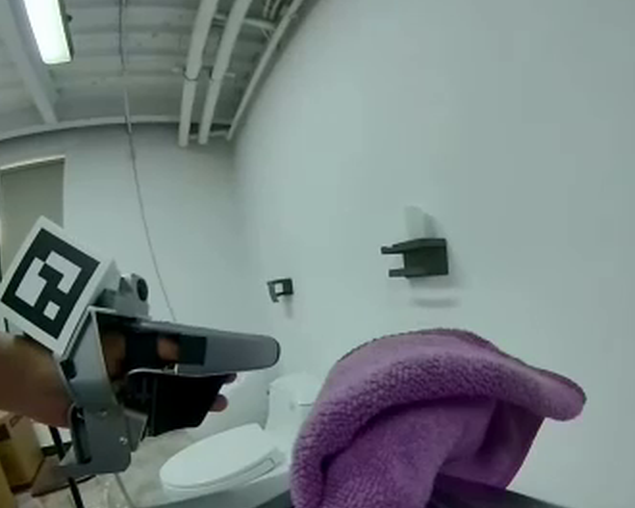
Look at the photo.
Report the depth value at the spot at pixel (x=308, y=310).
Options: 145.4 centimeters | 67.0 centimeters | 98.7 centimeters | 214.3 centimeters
145.4 centimeters
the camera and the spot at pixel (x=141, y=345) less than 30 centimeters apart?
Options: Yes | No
Yes
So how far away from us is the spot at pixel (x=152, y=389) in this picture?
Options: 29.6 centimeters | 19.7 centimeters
19.7 centimeters
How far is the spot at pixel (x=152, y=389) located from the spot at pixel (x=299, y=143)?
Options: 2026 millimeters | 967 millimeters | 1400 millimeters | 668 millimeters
1400 millimeters
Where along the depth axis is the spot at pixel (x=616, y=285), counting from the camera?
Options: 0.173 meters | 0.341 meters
0.341 meters
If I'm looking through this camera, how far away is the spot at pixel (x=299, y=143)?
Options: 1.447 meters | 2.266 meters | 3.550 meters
1.447 meters
